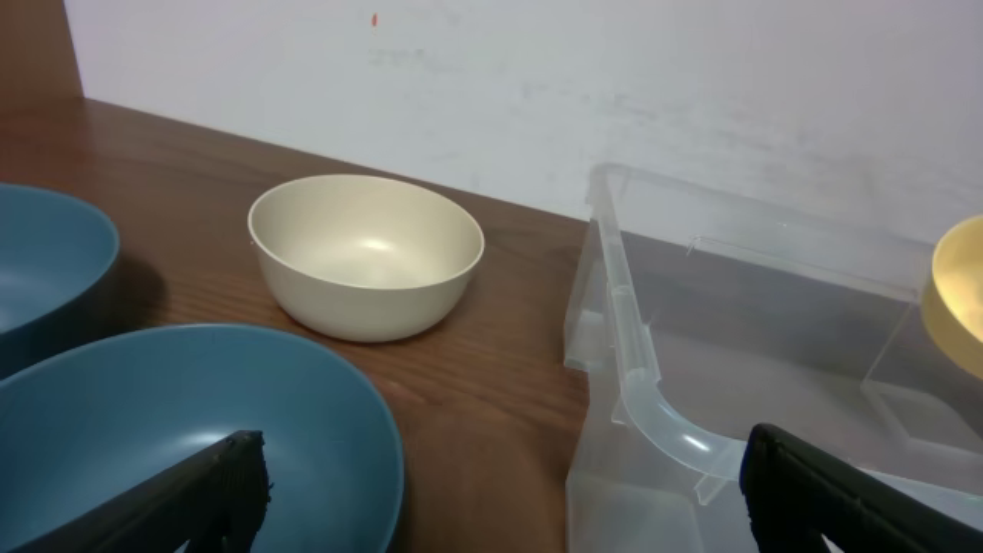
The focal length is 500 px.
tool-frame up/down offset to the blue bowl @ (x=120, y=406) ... 4 in down
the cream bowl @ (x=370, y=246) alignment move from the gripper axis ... 4 in to the left, 4 in down
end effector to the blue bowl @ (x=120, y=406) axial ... 5 in
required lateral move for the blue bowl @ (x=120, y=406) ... left
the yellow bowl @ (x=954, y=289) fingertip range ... 13 in
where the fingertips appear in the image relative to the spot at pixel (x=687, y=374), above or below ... below
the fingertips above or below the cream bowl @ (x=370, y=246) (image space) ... below
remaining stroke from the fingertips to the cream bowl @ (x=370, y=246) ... 13 in
